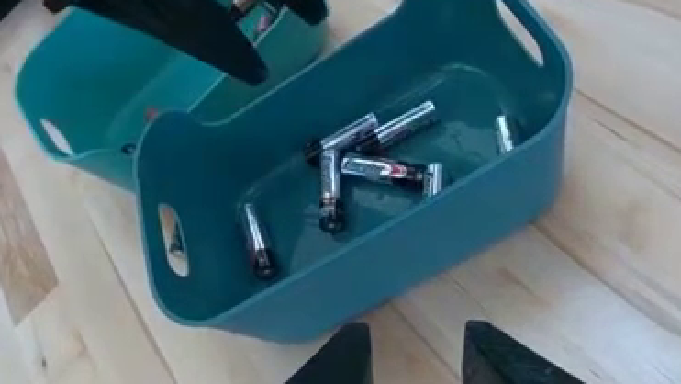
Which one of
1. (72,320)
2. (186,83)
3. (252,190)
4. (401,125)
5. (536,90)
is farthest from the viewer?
(186,83)

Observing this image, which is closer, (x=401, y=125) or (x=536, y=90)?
(x=536, y=90)

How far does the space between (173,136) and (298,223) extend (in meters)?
0.084

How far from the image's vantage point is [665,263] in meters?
0.254

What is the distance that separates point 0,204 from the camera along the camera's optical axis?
0.511 meters

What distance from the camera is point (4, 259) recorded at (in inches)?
18.48

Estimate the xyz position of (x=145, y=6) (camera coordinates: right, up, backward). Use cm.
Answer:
(-7.0, 6.6, -22.4)

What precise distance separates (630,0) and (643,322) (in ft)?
0.600

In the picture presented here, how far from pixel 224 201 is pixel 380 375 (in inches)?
5.74

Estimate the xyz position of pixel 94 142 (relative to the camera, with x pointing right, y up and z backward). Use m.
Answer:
(-0.185, 0.036, -0.459)

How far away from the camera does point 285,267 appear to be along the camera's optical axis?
0.339m

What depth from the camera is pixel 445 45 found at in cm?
34.3

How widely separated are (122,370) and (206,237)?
4.08 inches

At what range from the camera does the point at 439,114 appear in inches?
13.58

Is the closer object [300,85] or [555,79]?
[555,79]

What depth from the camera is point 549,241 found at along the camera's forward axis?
0.926 feet

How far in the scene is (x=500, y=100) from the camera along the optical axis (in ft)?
1.077

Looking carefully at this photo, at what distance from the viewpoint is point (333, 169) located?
0.344 meters

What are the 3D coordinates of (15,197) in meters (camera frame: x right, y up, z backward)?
(-0.272, -0.005, -0.506)

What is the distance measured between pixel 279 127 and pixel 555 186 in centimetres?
16.3

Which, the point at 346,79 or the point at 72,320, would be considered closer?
the point at 346,79

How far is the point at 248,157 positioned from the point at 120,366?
0.497 feet

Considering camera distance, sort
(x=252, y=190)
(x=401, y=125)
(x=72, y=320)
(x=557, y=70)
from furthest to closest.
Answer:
(x=72, y=320), (x=252, y=190), (x=401, y=125), (x=557, y=70)
